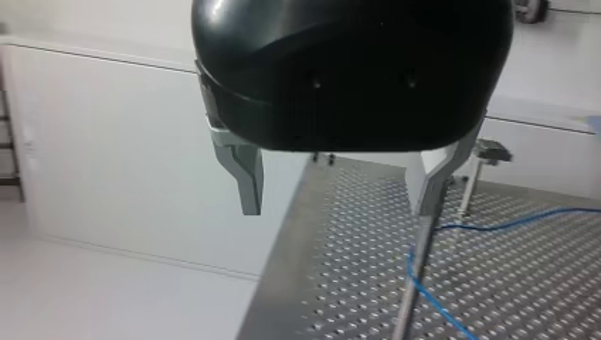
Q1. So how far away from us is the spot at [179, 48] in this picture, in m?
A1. roughly 1.412 m

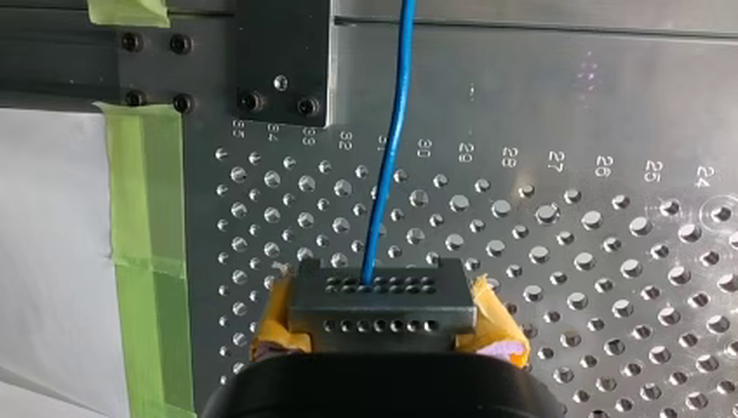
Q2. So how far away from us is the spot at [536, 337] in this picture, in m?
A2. roughly 0.261 m

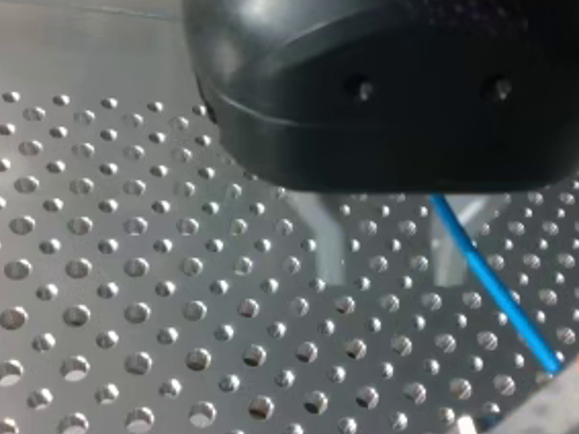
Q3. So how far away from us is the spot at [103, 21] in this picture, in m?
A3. roughly 0.330 m

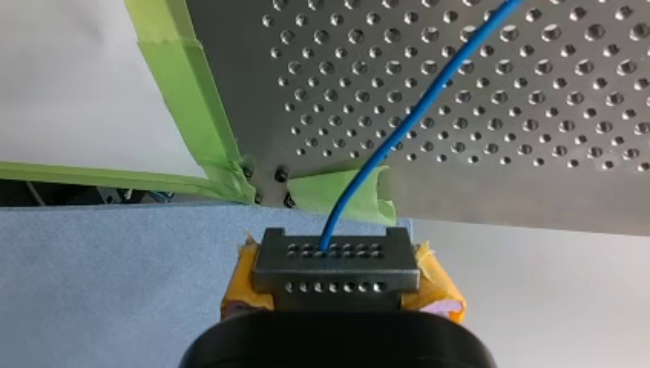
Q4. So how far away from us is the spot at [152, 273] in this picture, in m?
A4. roughly 0.463 m

